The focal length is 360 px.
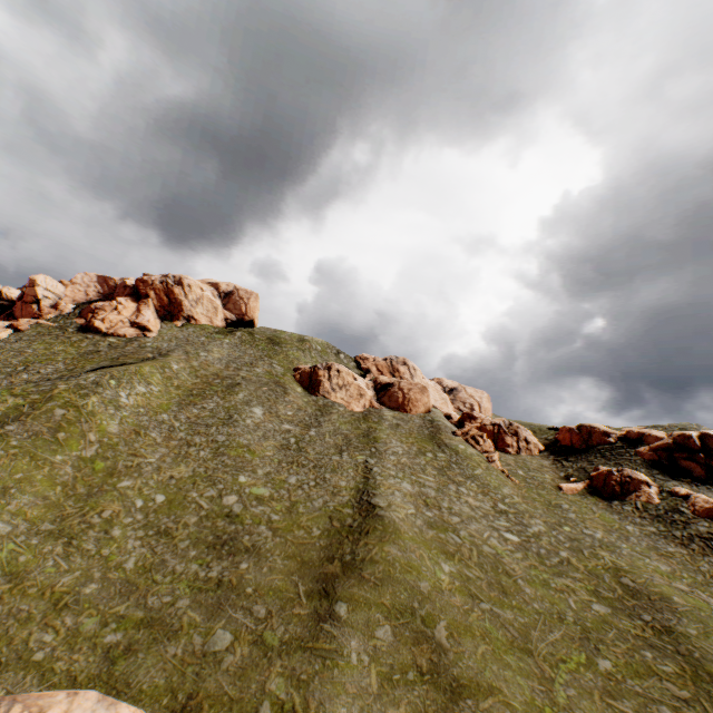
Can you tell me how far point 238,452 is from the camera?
126 ft

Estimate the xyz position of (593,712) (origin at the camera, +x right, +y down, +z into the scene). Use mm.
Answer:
(11434, 17192, 17219)

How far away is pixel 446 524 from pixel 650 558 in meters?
16.9

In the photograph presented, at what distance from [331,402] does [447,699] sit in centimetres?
4261

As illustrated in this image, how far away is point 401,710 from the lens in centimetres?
1628

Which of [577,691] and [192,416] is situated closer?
[577,691]

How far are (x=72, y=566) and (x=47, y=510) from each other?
5928 mm

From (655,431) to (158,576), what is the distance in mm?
59594

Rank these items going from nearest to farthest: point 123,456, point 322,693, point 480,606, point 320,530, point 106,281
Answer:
point 322,693 → point 480,606 → point 320,530 → point 123,456 → point 106,281

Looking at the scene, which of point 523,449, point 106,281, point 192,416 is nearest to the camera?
point 192,416

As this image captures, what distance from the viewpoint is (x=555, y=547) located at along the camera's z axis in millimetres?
30609

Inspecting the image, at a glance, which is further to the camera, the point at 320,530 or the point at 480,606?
the point at 320,530

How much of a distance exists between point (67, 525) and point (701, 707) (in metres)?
38.4

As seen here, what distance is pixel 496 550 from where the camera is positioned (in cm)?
2898

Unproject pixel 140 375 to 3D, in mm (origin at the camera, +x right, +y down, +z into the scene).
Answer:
(-27872, 2521, 46094)

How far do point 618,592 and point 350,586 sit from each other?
19608mm

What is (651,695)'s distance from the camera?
1808 cm

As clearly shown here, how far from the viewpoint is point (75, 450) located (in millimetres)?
31422

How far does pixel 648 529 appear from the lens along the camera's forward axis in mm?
34188

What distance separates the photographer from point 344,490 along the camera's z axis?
3400 cm

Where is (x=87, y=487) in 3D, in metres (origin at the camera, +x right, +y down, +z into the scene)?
(-21.92, 10.67, 29.05)

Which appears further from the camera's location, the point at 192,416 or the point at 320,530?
the point at 192,416

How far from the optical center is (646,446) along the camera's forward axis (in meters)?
46.2
